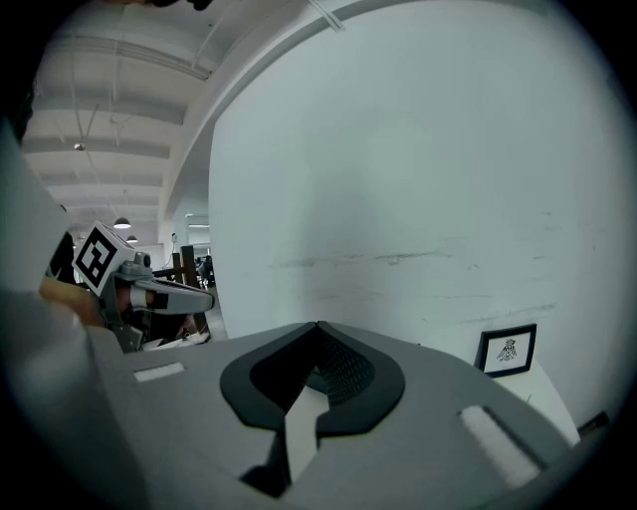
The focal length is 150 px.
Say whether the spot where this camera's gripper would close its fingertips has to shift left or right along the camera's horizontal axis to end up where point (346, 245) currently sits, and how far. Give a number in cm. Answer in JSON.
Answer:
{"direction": "right", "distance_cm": 7.3}

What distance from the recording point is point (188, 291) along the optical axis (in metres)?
0.154

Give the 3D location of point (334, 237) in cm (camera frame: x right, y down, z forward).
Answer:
(3.9, -3.6, 37.1)

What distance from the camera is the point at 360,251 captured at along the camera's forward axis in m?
0.339

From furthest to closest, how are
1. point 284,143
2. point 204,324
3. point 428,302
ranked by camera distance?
1. point 204,324
2. point 284,143
3. point 428,302

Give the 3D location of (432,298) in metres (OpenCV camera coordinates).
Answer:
(0.233, 0.096, 0.260)

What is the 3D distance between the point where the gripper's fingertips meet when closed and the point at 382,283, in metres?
0.258

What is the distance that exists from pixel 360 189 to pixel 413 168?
12.3cm

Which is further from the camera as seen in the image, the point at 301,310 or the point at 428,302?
the point at 301,310

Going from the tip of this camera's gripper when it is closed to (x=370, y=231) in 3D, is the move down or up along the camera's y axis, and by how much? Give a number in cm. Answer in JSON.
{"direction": "up", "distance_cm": 9.8}

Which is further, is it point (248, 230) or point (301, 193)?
point (248, 230)

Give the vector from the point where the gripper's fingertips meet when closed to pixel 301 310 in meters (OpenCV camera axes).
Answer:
(-0.050, 0.131, 0.346)

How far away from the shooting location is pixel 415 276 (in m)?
0.278

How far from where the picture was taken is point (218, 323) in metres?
2.224

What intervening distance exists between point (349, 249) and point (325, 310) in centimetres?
18.5

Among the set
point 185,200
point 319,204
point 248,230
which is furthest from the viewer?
point 185,200

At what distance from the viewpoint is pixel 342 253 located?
36.3 cm

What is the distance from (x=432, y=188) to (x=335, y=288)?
12.46 inches

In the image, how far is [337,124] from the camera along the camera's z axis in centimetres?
32.9

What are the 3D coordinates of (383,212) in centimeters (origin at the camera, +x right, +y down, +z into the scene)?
(13.8, -8.4, 30.3)

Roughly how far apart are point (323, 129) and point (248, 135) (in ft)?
1.376

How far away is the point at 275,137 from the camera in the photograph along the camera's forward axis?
0.451 m

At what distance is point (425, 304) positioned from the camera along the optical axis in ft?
0.880

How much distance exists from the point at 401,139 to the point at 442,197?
0.153 metres

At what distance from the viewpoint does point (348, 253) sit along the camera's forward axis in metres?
0.356

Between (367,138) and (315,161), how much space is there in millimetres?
151

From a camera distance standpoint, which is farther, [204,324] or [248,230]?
[204,324]
